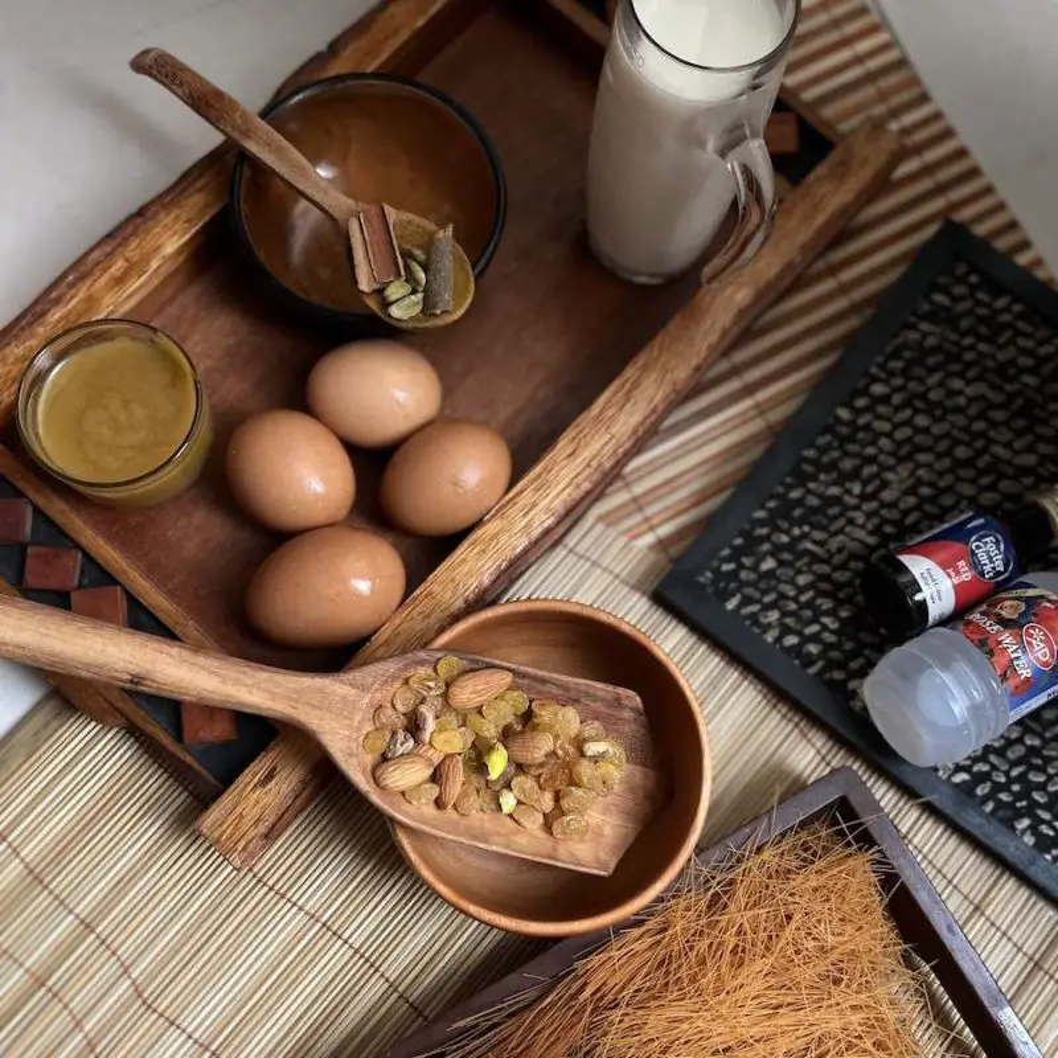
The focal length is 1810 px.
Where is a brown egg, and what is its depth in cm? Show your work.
Position in the image: (325, 587)
Endpoints: (246, 612), (404, 564)
Apparent size = √((404 - 246)² + (612 - 564)²) = 165 px
Actual size ≈ 5.8 cm
Distance = focal length · actual size / apparent size = 1810 · 5.8 / 165 = 63.6 cm
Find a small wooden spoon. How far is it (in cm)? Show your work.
Position in the image: (303, 180)
Endpoints: (144, 50), (464, 310)
Apparent size = √((464 - 144)² + (310 - 50)²) = 412 px
Actual size ≈ 14.8 cm
Distance = focal length · actual size / apparent size = 1810 · 14.8 / 412 = 65.0 cm
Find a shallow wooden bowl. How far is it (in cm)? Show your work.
Position in the image: (672, 743)
Endpoints: (545, 934), (609, 616)
Apparent size = √((609 - 545)² + (934 - 616)²) = 324 px
Actual size ≈ 11.6 cm
Distance = focal length · actual size / apparent size = 1810 · 11.6 / 324 = 64.8 cm
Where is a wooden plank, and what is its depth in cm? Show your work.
Position in the image: (575, 463)
Endpoints: (216, 844), (893, 135)
Apparent size = √((893 - 216)² + (844 - 135)²) = 980 px
Actual size ≈ 36.2 cm
Distance = focal length · actual size / apparent size = 1810 · 36.2 / 980 = 66.9 cm
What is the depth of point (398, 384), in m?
0.654
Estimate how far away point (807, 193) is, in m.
0.701
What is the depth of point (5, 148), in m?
0.694
